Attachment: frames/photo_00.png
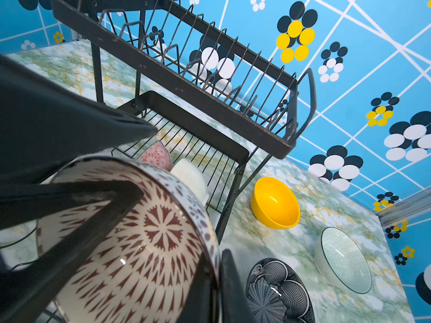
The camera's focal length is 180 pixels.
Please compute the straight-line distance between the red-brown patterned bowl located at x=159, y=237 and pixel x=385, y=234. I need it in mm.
795 millimetres
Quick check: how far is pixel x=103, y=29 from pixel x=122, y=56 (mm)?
24 millimetres
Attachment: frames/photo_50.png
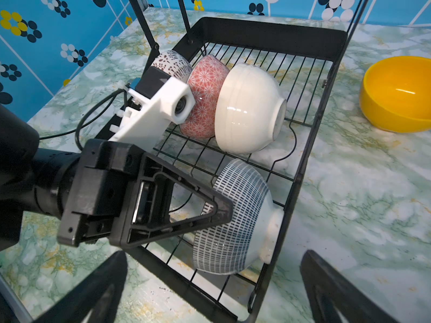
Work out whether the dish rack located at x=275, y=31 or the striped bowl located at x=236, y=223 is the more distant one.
the dish rack
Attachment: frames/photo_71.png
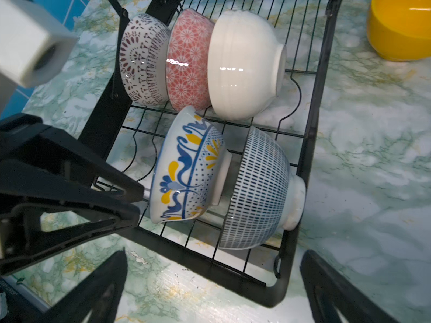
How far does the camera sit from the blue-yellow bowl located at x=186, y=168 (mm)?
147 millimetres
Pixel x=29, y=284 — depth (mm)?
269 millimetres
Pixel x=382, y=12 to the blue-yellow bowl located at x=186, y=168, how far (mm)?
331 millimetres
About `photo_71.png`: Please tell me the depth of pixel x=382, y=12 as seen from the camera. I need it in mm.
248 millimetres
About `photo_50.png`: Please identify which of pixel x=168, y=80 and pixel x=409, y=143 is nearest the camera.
pixel x=168, y=80
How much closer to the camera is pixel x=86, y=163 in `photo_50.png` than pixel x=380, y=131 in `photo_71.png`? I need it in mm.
117 millimetres
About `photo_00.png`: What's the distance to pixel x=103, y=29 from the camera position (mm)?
158 millimetres
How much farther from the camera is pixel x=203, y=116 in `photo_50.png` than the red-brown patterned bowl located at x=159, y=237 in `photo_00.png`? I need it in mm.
100 millimetres
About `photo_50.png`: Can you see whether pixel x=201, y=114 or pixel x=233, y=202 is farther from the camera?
pixel x=201, y=114
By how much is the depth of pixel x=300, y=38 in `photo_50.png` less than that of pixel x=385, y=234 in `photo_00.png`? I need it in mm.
296 millimetres
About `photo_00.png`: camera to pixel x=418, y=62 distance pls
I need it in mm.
430 millimetres
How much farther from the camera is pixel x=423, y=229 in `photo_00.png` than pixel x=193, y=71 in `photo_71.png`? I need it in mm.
344 millimetres
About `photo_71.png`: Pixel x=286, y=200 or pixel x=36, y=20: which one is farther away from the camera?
pixel x=286, y=200
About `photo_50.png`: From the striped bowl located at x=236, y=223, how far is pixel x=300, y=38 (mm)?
340 millimetres
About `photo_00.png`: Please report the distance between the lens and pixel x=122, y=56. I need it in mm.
166 millimetres
